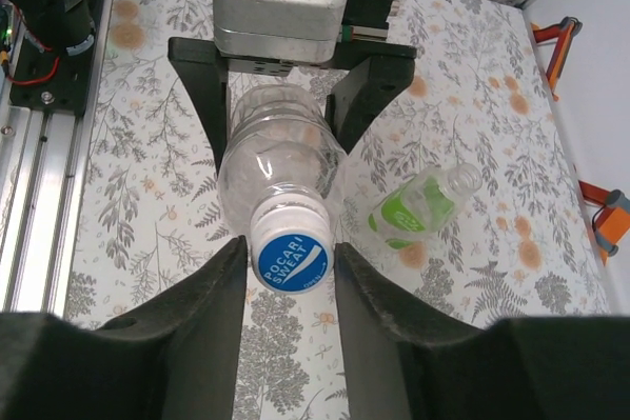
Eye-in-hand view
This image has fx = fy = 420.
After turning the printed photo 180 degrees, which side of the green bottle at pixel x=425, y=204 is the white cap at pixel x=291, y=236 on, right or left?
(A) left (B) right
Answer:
(B) right
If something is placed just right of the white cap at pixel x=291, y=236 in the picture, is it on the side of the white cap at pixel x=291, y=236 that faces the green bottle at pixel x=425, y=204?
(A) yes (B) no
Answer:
(A) yes
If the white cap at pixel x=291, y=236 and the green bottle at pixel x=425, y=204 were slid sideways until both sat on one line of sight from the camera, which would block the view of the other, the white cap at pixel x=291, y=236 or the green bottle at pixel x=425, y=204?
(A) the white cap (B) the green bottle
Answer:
(A) the white cap
